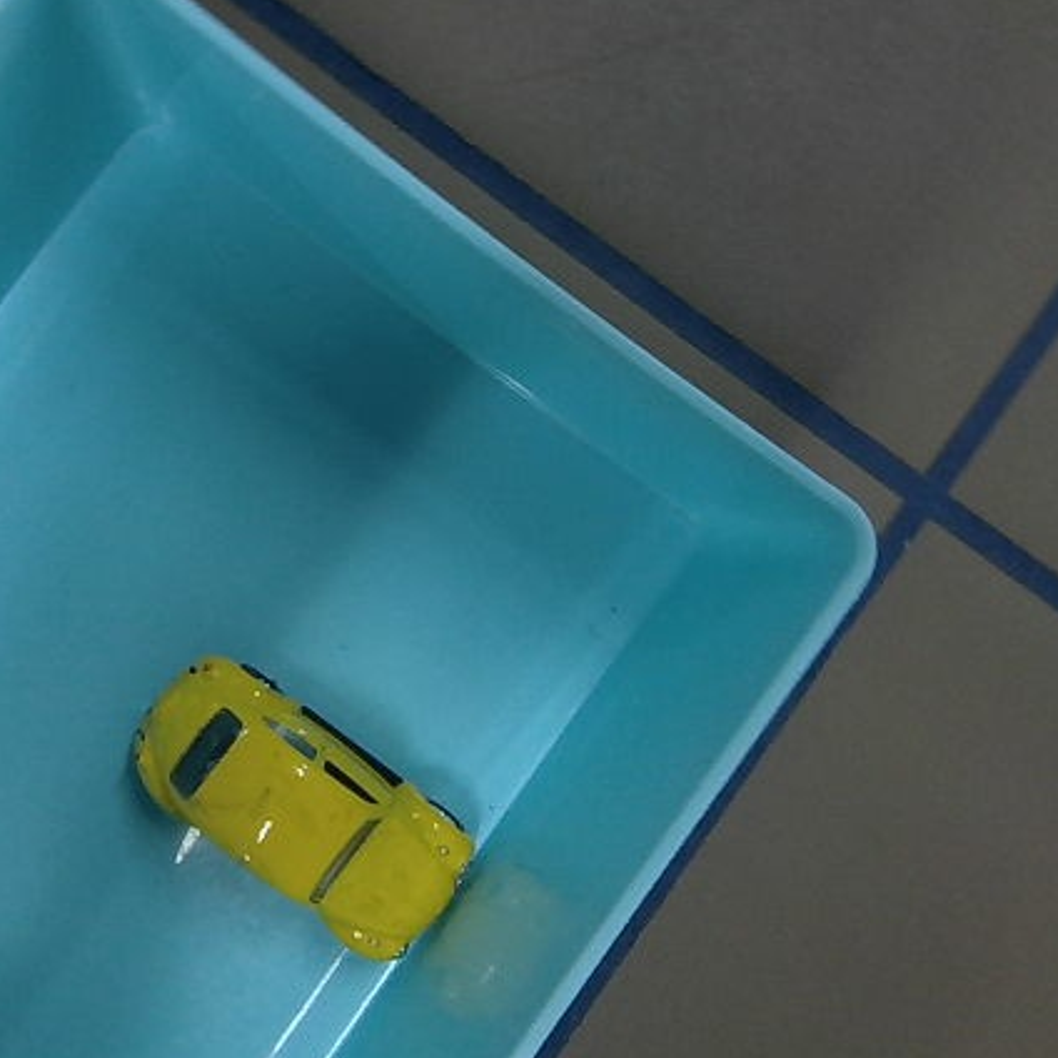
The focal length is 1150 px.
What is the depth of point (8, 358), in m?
0.357
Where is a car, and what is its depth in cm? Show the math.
Pixel: (238, 759)
Opposite edges: (157, 699), (440, 912)
Apparent size = √((440 − 157)² + (912 − 699)²) = 354 px
Physical size ≈ 10.5 cm
Depth = focal length × physical size / apparent size = 1150 × 10.5 / 354 = 34.1 cm
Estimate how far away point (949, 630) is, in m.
0.379
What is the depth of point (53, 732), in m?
0.358
